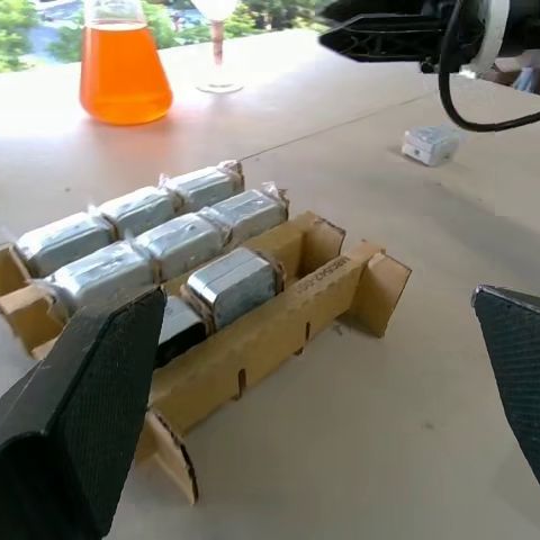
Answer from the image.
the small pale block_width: 5.3 centimetres
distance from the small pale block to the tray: 27.5 centimetres
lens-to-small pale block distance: 42.5 centimetres
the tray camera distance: 22.4 centimetres
